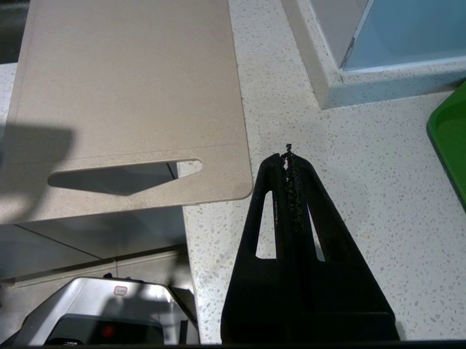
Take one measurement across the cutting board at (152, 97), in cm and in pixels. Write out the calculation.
True span ~ 23.9 cm
Opposite edges: (9, 113), (239, 88)
Span in pixels = sqrt((239 - 9)**2 + (113 - 88)**2) = 231 px
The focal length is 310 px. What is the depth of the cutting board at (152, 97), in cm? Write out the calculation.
Distance = focal length * true span / span in pixels = 310 * 23.9 / 231 = 32.1 cm
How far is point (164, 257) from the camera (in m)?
1.108
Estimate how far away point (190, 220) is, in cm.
29.1
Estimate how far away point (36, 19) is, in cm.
37.3
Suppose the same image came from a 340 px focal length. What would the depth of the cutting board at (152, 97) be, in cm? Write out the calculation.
Distance = focal length * true span / span in pixels = 340 * 23.9 / 231 = 35.2 cm
